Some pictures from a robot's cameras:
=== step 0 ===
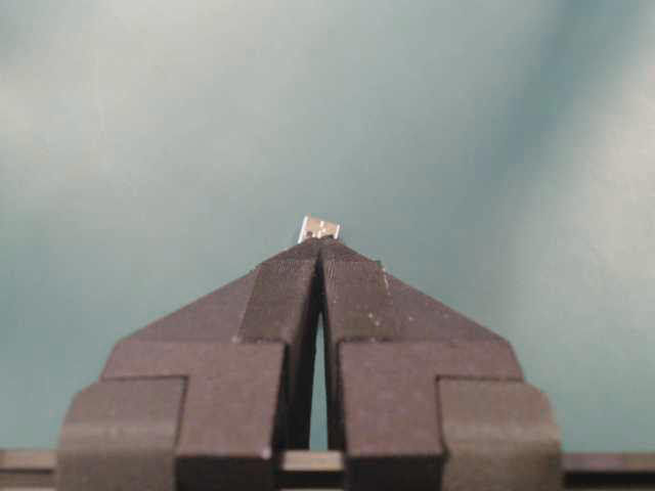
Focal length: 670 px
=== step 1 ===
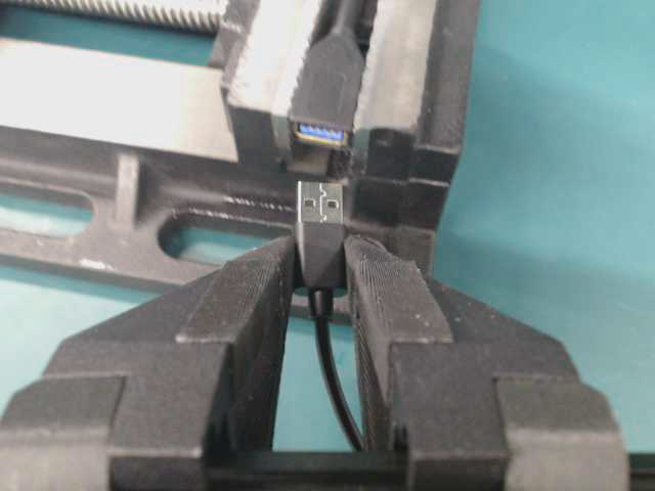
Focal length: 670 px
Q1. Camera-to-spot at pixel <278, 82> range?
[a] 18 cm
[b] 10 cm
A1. [a]

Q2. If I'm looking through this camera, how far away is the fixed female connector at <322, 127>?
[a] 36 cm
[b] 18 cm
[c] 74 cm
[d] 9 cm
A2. [b]

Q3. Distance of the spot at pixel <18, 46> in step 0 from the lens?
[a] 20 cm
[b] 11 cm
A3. [a]

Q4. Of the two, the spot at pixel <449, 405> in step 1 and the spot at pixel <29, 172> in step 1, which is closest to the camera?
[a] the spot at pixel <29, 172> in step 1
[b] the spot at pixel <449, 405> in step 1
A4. [b]

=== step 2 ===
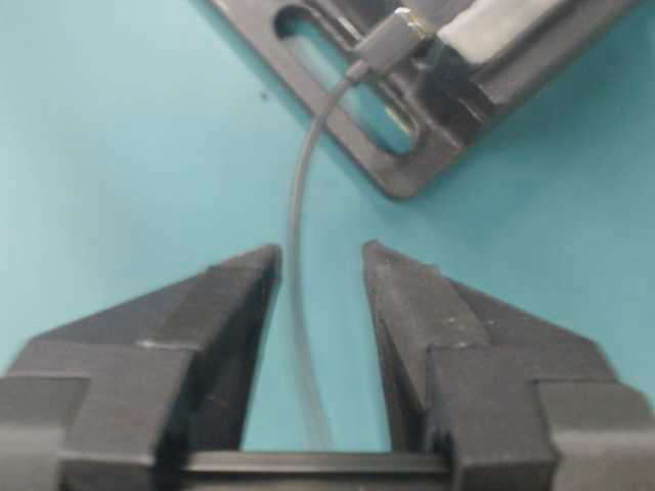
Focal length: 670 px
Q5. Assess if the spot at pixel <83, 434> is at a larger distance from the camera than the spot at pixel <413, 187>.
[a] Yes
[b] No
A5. [b]

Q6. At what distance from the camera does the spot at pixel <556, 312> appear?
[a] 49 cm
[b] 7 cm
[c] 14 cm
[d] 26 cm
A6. [d]

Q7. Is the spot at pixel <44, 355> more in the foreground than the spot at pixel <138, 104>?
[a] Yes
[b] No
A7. [a]

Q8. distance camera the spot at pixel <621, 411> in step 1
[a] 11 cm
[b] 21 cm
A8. [b]

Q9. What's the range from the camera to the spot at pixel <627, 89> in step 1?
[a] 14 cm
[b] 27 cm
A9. [b]

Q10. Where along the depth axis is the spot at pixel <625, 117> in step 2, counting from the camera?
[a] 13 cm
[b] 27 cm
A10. [b]

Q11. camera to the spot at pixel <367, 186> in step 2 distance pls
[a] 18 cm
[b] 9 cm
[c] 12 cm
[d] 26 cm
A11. [d]

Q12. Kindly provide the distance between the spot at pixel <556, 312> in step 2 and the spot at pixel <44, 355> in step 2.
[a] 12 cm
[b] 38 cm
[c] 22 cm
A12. [c]

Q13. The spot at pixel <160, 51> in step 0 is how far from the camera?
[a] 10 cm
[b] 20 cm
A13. [b]

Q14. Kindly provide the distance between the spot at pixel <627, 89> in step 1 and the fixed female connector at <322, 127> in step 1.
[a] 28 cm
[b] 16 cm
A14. [b]

